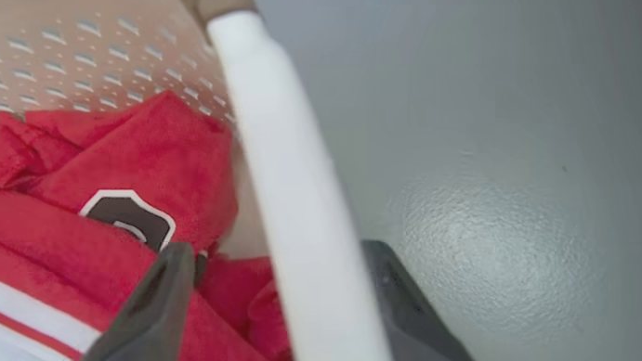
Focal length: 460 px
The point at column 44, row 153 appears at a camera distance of 6.4 in.
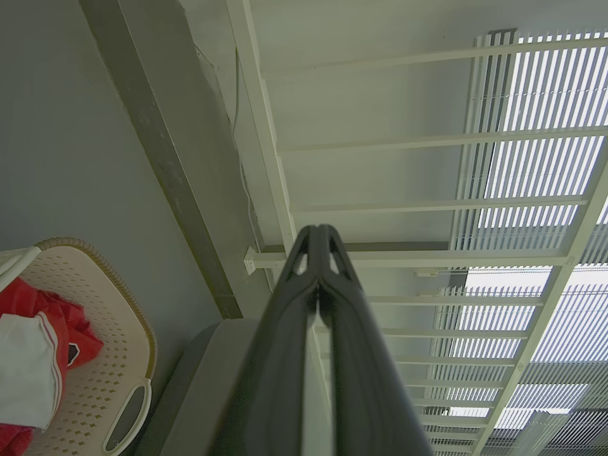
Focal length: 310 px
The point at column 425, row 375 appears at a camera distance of 52.8 in.
